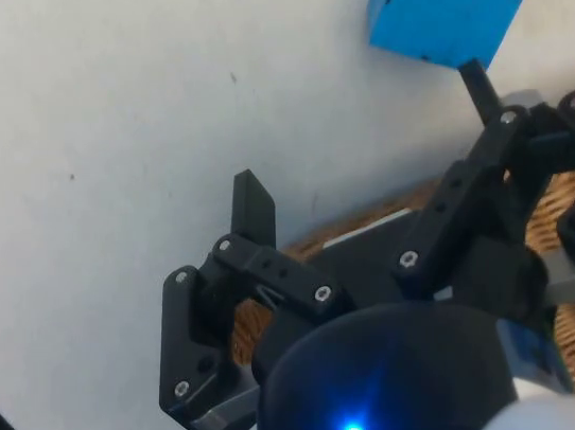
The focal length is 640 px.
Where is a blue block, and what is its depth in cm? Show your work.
Pixel: (441, 9)
Edge pixels: (368, 10), (516, 10)
Apparent span = 516 - 368 = 148 px
Physical span ≈ 5.9 cm
Depth = focal length * physical span / apparent span = 640 * 5.9 / 148 = 25.5 cm
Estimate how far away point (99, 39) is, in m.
0.319
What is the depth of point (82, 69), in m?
0.329
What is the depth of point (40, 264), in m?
0.410
